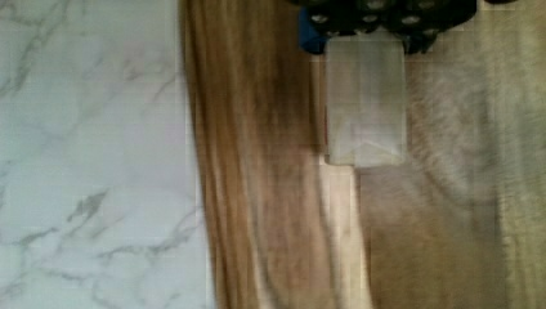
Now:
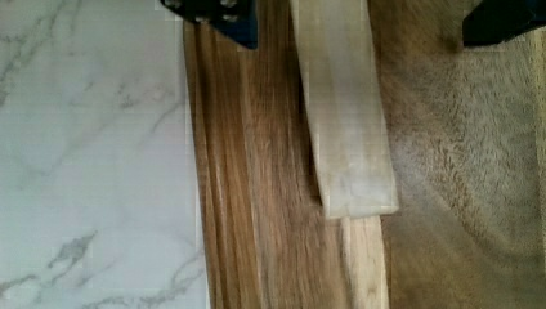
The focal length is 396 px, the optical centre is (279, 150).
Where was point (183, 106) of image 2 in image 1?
[181, 76]
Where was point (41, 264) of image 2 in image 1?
[62, 218]
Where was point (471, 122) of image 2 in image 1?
[431, 82]
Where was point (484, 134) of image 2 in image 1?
[442, 93]
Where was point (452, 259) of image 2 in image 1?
[415, 203]
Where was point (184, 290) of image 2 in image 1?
[186, 238]
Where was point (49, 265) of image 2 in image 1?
[68, 219]
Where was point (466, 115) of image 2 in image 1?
[426, 76]
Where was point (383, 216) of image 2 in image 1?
[354, 168]
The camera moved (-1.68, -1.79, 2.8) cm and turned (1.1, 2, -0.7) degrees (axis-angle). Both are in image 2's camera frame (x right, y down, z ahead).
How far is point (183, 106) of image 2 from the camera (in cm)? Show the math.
Same point in image 1: (181, 76)
Lens distortion: small
Without the rotation = (181, 76) rotated by (-1.1, -2, 0.7) degrees = (167, 82)
Disparity in y = 82 - 106 = -24 px
Pixels from centre = 82 - 150 = -68 px
Depth = (focal length × move down - pixels from centre × move ahead) / disparity = (396 × (-1.79) - (-68) × 2.8) / (-24) = (-708.84 - (-190.4)) / (-24) = -518.44 / (-24) = 21.6 cm
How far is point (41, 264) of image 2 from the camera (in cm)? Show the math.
Same point in image 1: (62, 218)
Lens distortion: small
Without the rotation = (62, 218) rotated by (-1.1, -2, 0.7) degrees = (42, 225)
Disparity in y = 225 - 264 = -39 px
Pixels from centre = 225 - 150 = 75 px
Depth = (focal length × move down - pixels from centre × move ahead) / disparity = (396 × (-1.79) - 75 × 2.8) / (-39) = (-708.84 - 210) / (-39) = -918.84 / (-39) = 23.6 cm
